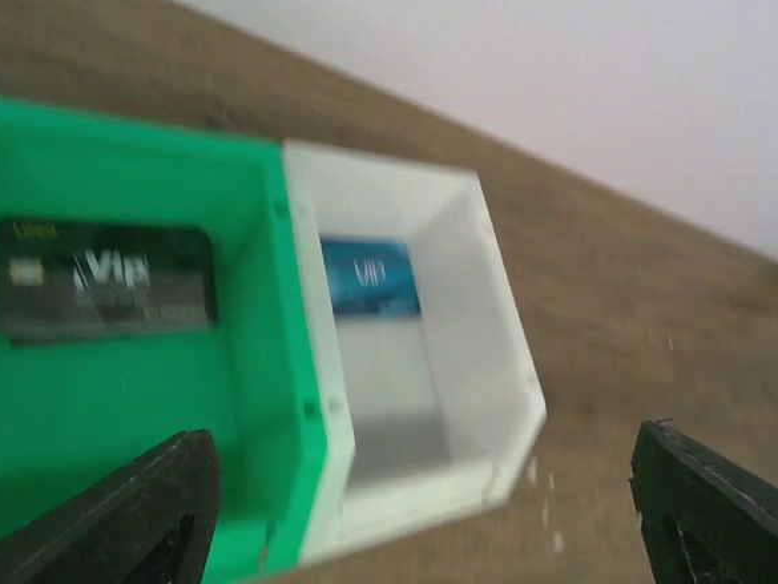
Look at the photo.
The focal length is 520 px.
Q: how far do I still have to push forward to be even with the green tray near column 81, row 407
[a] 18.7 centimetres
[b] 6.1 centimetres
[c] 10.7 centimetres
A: c
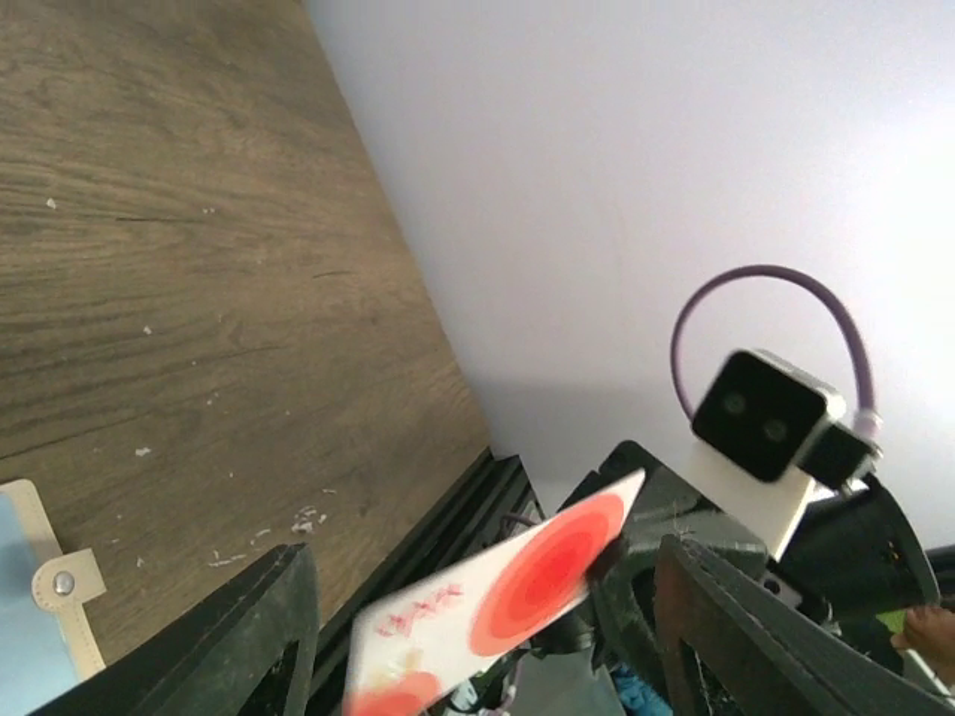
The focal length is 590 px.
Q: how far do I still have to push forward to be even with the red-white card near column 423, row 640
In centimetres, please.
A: 1.6 centimetres
